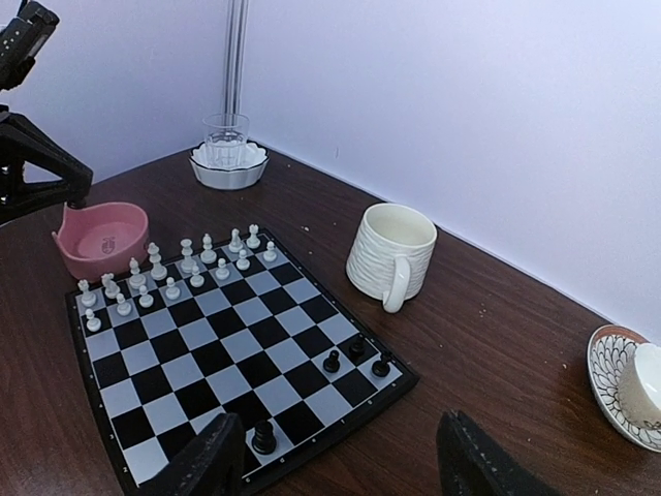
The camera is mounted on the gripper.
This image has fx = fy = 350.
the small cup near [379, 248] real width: 9.0 centimeters
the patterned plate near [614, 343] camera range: 38.1 centimeters
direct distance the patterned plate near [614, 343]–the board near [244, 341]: 49.6 centimeters
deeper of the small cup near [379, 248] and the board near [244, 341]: The small cup
